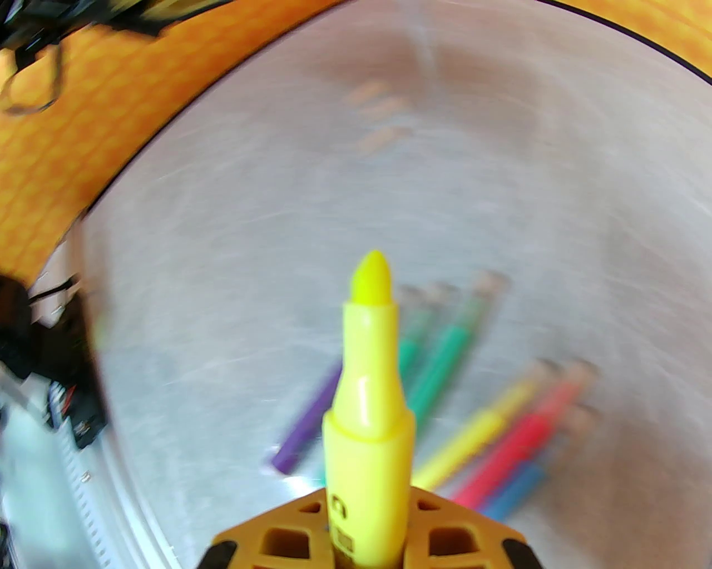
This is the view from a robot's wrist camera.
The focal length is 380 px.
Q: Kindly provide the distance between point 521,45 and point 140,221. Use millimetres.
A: 468 millimetres
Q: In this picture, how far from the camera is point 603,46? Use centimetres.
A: 26.6 centimetres
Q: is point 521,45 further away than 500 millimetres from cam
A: no
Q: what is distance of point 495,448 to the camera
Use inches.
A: 6.8 inches
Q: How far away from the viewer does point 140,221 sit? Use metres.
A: 0.362 metres
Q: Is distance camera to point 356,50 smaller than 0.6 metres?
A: yes
